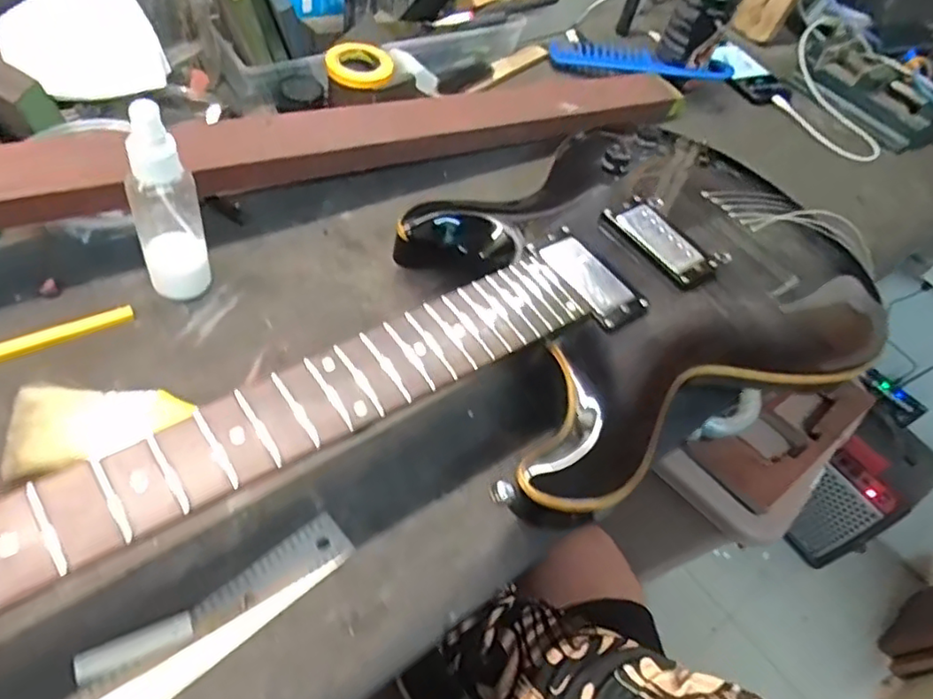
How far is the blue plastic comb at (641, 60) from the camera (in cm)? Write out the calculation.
Edges: (548, 54), (734, 69)
Real span: about 22.6 cm
Apparent span = sqrt((734 - 548)^2 + (69 - 54)^2) = 187 px
Focal length: about 630 px
Depth = focal length * real span / apparent span = 630 * 22.6 / 187 = 76.1 cm
